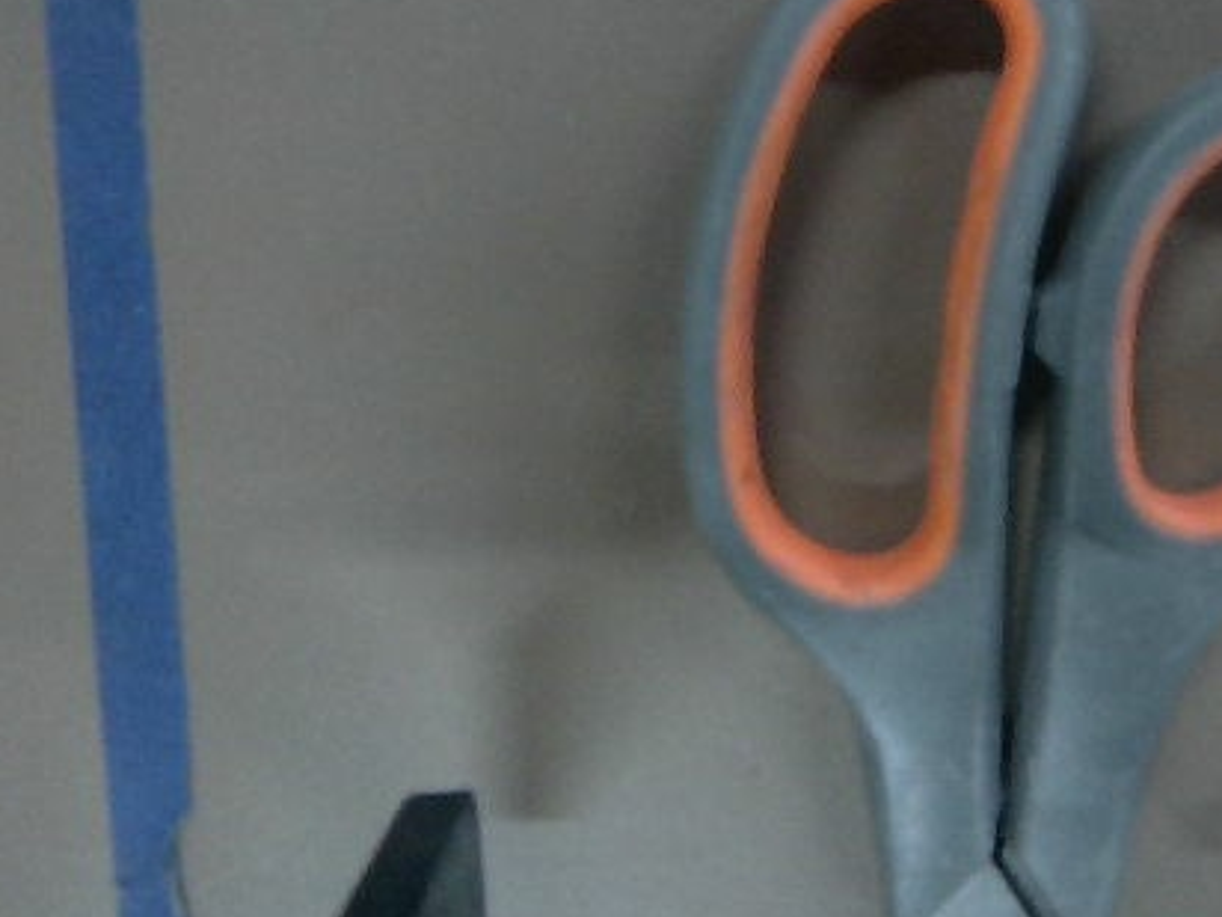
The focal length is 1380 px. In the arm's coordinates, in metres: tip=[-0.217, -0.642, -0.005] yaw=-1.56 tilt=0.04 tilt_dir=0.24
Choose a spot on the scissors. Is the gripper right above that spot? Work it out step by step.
Scissors: pixel (1006, 787)
Spot straight below the gripper: (888, 812)
Gap right in the image ≈ 0.012 m
Gap up in the image ≈ 0.010 m
Image right, in the arm's axes = (cos(yaw), sin(yaw)) = (cos(-1.56), sin(-1.56)) = (0.011, -1.000)
Image up, in the arm's axes = (-sin(yaw), cos(yaw)) = (1.000, 0.011)
Move = gap right × image right + gap up × image up = 0.012 × (0.011, -1.000) + 0.010 × (1.000, 0.011) = (0.010, -0.012) m
New position = tip + move = (-0.217, -0.642) + (0.010, -0.012) = (-0.207, -0.654) m
Length of the move = √(0.010² + (-0.012)²) = 0.016 m
Lined up (within 0.02 m)? 0.016 < 0.02, so yes
